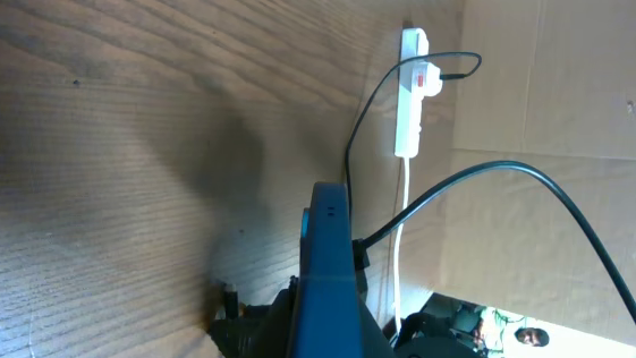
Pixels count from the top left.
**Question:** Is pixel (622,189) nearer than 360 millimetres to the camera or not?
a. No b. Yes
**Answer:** a

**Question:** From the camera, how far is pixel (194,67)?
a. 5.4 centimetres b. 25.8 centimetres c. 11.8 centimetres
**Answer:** b

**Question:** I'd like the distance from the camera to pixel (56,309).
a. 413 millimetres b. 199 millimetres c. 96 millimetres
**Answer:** b

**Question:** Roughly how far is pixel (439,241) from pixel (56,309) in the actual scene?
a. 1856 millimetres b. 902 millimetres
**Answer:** b

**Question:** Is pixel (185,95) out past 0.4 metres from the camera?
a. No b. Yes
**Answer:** a

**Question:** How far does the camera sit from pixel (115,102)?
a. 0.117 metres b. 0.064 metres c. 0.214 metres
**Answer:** c

